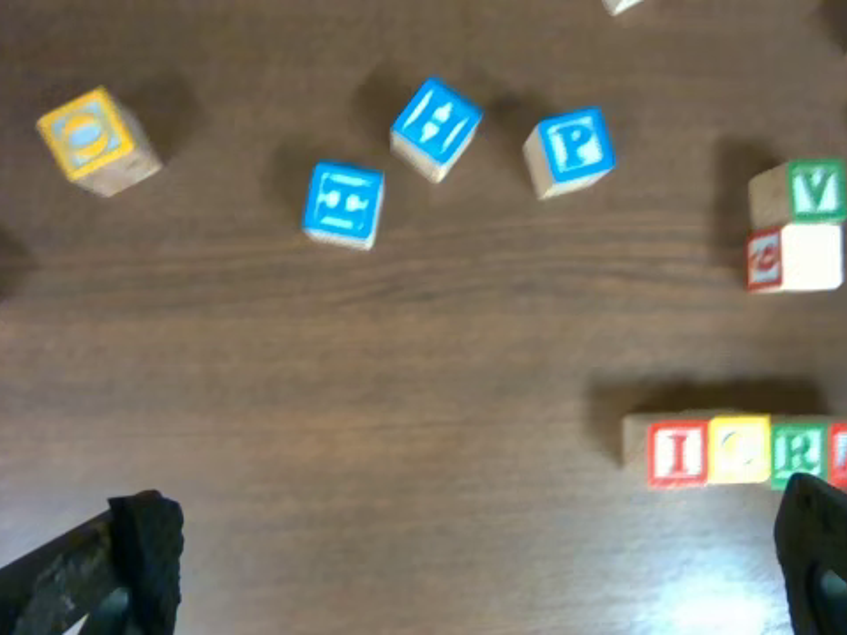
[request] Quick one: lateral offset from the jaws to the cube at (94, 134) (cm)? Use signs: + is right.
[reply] -15.8
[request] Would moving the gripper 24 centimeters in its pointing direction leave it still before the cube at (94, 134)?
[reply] Nope
